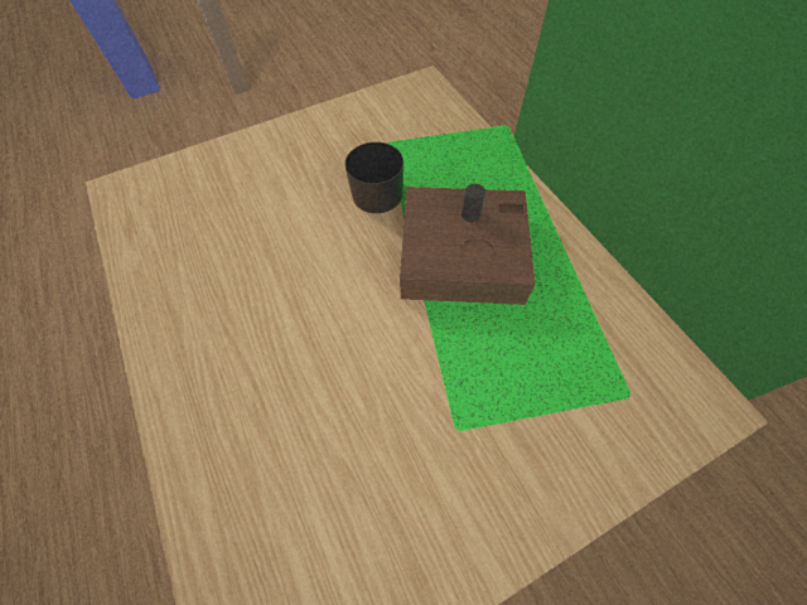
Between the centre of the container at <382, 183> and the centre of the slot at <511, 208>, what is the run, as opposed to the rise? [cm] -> 22.9
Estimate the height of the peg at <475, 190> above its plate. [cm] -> 5.1
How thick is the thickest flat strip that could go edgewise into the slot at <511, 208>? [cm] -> 1.9
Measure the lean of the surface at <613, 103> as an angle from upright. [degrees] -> 0
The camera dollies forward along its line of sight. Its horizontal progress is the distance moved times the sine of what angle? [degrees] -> 29
